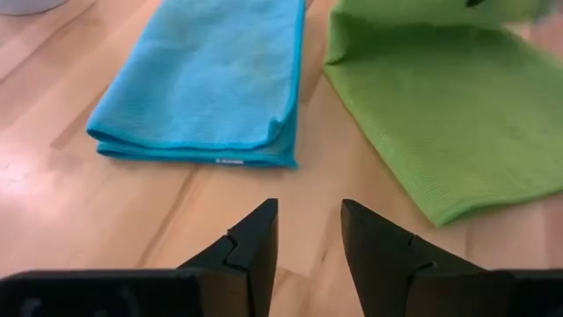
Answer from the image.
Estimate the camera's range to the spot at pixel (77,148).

22.1 centimetres

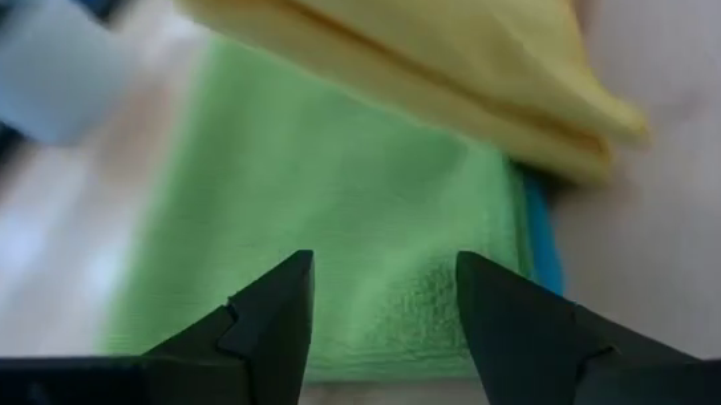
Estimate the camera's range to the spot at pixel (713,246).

12.6 centimetres

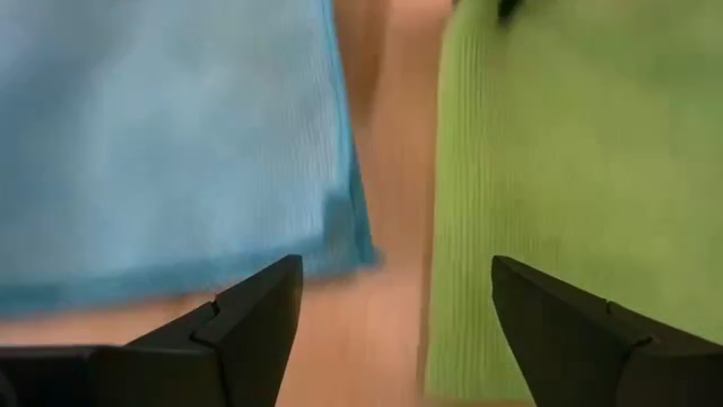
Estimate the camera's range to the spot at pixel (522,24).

18.7 centimetres

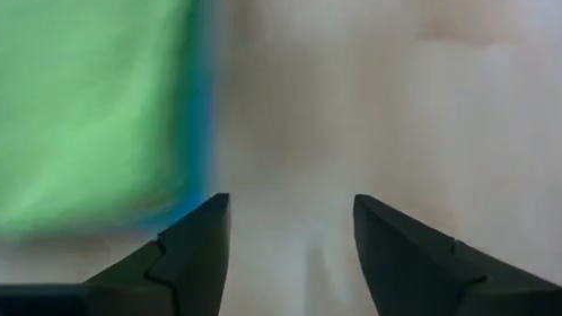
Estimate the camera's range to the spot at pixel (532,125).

17.9 centimetres

